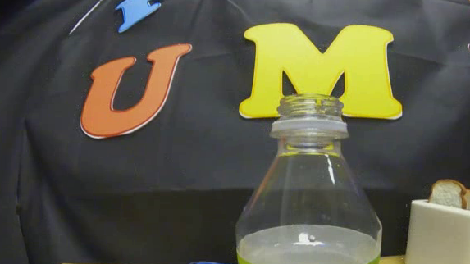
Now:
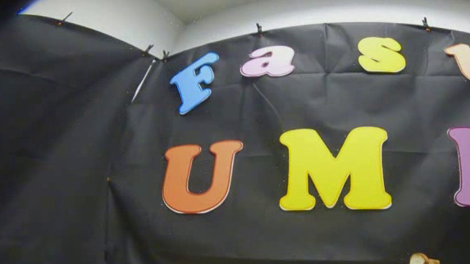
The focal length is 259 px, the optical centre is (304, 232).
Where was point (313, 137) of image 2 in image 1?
[292, 31]
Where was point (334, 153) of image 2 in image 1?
[321, 49]
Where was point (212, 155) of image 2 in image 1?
[149, 63]
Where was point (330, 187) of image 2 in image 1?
[316, 87]
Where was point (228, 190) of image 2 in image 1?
[165, 100]
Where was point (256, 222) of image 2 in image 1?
[204, 138]
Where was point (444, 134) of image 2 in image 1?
[462, 47]
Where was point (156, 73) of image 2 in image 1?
[103, 6]
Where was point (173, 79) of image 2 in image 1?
[119, 5]
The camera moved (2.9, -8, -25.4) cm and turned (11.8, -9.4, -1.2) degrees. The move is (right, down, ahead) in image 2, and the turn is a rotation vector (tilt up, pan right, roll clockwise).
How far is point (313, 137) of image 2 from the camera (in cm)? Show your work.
Match in image 1: (292, 31)
Lens distortion: too large to triangulate
Depth ~ 76.0 cm
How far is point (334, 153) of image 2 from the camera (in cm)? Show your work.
Match in image 1: (321, 49)
Lens distortion: too large to triangulate
Depth ~ 74.8 cm
